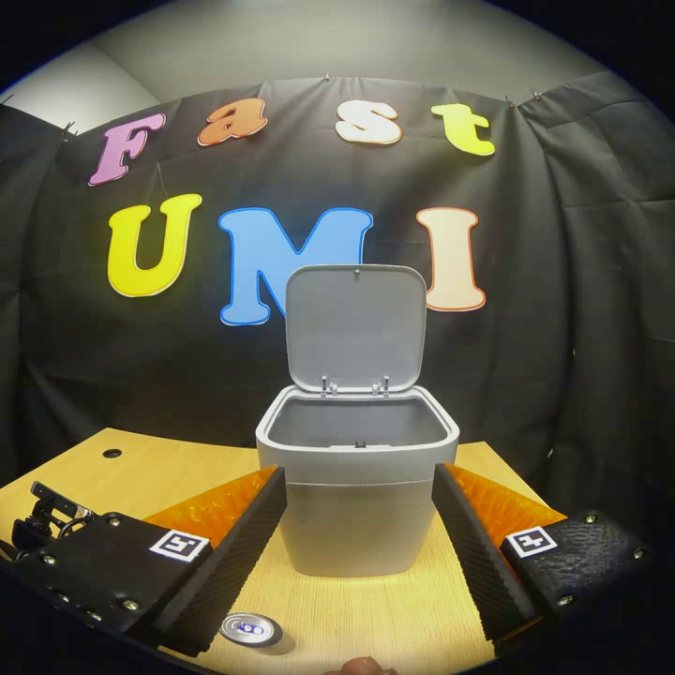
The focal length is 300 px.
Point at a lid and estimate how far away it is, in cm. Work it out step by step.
Pixel: (356, 303)
Opposite edges: (286, 328), (424, 328)
Apparent size = 424 - 286 = 138 px
Actual size ≈ 19.6 cm
Depth = focal length * actual size / apparent size = 300 * 19.6 / 138 = 42.6 cm
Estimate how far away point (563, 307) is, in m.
0.70
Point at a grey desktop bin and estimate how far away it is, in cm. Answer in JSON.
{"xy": [356, 432], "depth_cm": 45.1}
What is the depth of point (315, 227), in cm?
62.6
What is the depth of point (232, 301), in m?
0.63
